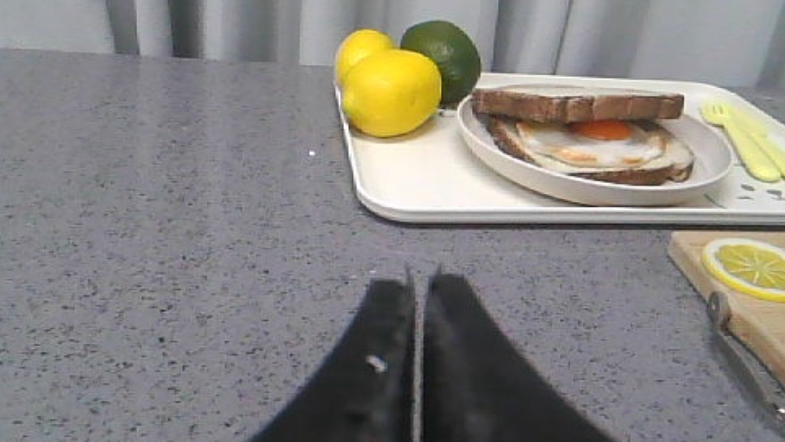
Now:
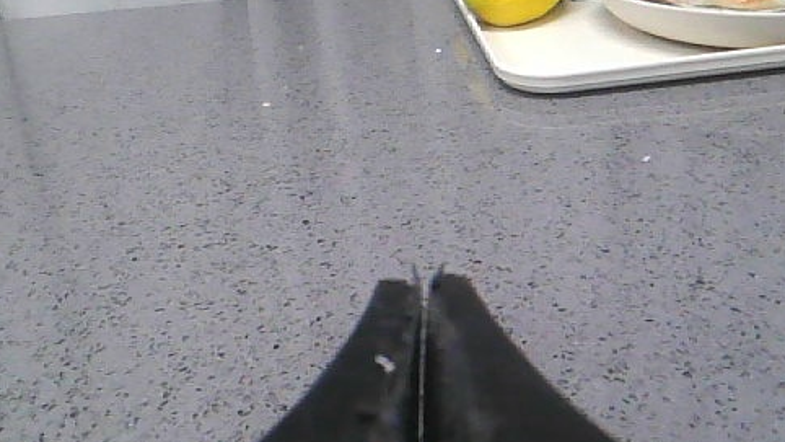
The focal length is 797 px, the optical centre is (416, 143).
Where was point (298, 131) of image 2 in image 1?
[169, 231]
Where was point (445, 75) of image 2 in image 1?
[313, 185]
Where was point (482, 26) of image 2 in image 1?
[356, 136]
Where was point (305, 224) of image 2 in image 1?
[161, 341]
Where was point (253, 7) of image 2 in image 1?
[144, 68]
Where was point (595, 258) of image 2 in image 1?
hidden
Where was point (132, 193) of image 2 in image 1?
[2, 283]
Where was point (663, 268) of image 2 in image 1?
hidden
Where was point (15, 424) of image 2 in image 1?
out of view
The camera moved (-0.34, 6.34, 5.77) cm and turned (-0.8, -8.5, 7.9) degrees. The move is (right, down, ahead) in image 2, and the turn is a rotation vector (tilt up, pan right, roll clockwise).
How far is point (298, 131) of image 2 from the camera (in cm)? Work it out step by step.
In image 1: (169, 231)
Lens distortion: small
Corrected for the turn = (169, 231) rotated by (0.8, 8.5, -7.9) degrees = (307, 241)
Shift in y = 241 - 131 = 110 px
Pixels from centre = 241 - 143 = 98 px
Depth = (focal length × move down - pixels from centre × move ahead) / shift = (797 × 6.34 - 98 × 5.77) / 110 = (5052.98 - 565.46) / 110 = 4487.52 / 110 = 40.8 cm
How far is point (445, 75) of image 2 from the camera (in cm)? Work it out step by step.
In image 1: (313, 185)
Lens distortion: small
Corrected for the turn = (313, 185) rotated by (0.8, 8.5, -7.9) degrees = (437, 179)
Shift in y = 179 - 75 = 104 px
Pixels from centre = 179 - 143 = 36 px
Depth = (focal length × move down - pixels from centre × move ahead) / shift = (797 × 6.34 - 36 × 5.77) / 104 = (5052.98 - 207.72) / 104 = 4845.26 / 104 = 46.6 cm
